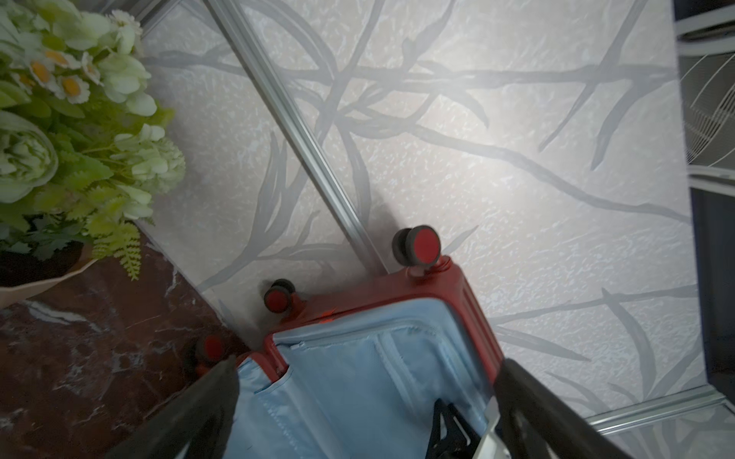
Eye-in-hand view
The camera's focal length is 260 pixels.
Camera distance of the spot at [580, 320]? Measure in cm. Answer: approximately 57.8 centimetres
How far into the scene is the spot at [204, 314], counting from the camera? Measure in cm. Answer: approximately 55.7 centimetres
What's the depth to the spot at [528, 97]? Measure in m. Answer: approximately 0.421 metres
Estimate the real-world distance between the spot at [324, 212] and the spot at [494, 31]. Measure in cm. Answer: approximately 39.5 centimetres
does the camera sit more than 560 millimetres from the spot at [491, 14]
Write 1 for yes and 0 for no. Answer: 0
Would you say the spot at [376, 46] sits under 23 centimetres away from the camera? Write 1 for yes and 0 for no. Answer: 0
